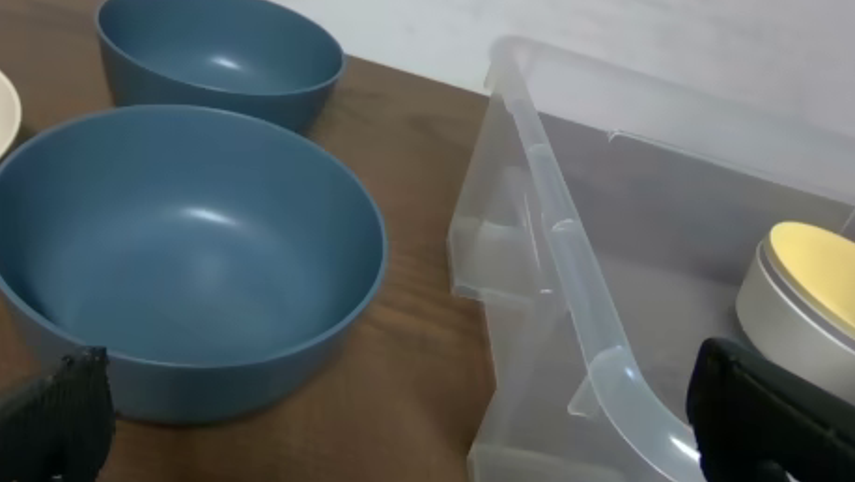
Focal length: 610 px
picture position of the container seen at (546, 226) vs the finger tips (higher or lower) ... Higher
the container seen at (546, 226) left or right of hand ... Right
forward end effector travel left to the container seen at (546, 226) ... 11 cm
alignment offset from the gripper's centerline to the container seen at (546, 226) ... Right 5 cm, down 4 cm
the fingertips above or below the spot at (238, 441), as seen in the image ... Above
